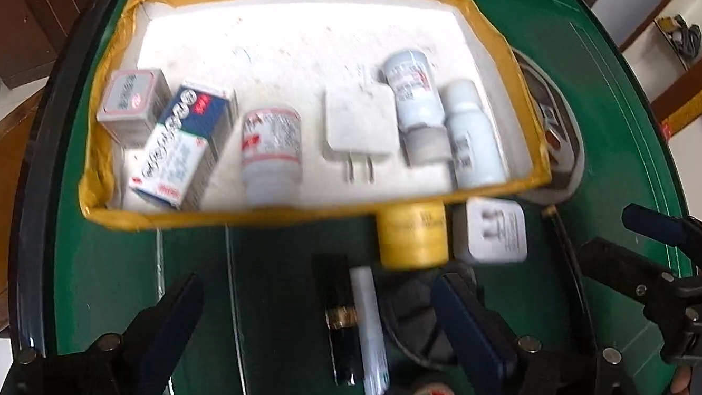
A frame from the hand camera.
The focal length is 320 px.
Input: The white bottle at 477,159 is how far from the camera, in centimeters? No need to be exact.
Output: 19 cm.
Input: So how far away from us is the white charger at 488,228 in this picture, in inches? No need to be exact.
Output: 7 in.
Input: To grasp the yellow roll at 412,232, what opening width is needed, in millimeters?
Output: 38 mm.
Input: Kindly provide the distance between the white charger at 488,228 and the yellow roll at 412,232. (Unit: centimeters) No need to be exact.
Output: 6 cm.
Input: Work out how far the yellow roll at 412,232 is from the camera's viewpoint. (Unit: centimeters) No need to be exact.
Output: 16 cm.
